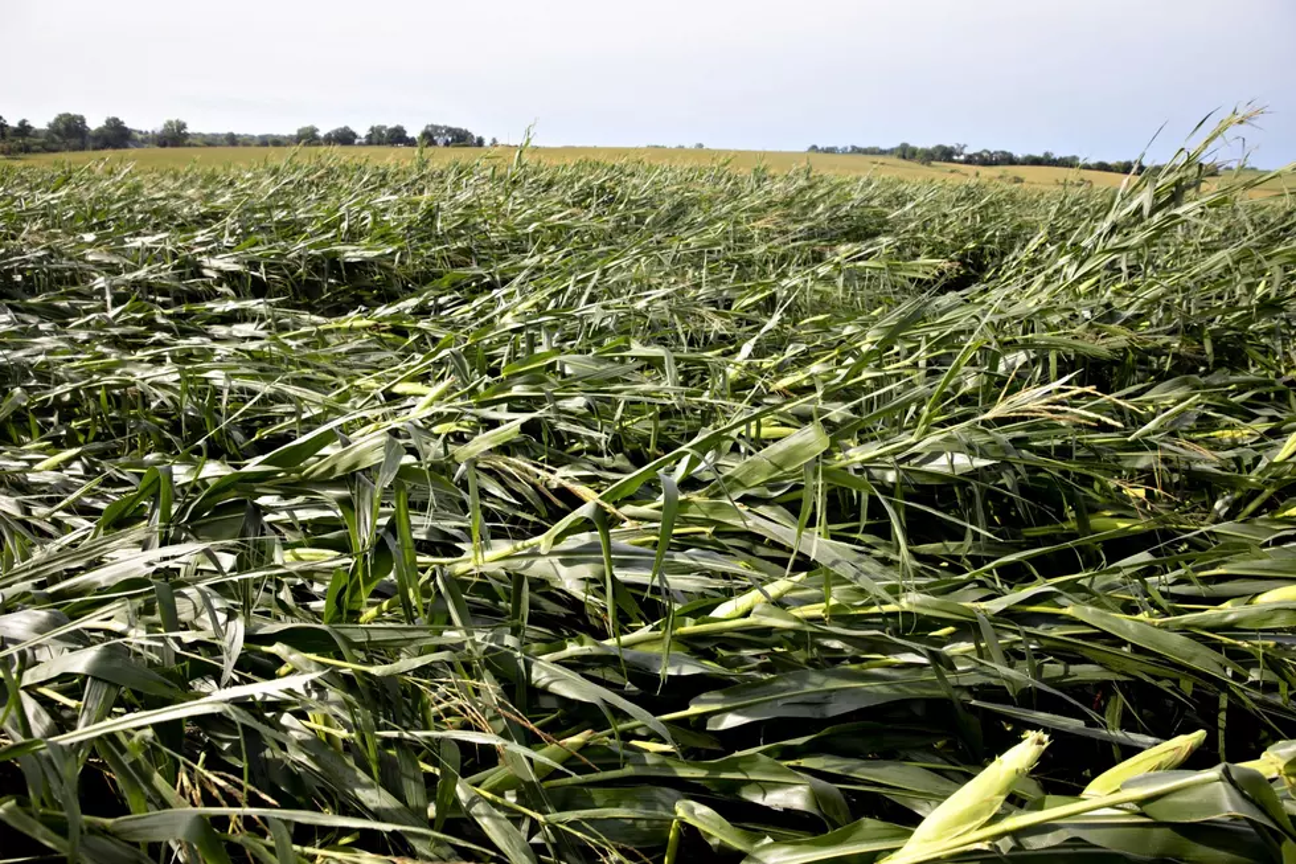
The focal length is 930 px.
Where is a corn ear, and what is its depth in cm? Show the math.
Pixel: (975, 798)
Edge pixels: (890, 863), (1048, 737)
Span in pixels = sqrt((1048 - 890)^2 + (863 - 737)^2) = 202 px
True span: about 22.0 cm
Depth = focal length * true span / span in pixels = 930 * 22.0 / 202 = 101.3 cm
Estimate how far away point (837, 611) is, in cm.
126.8
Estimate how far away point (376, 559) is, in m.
1.22
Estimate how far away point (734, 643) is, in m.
1.26
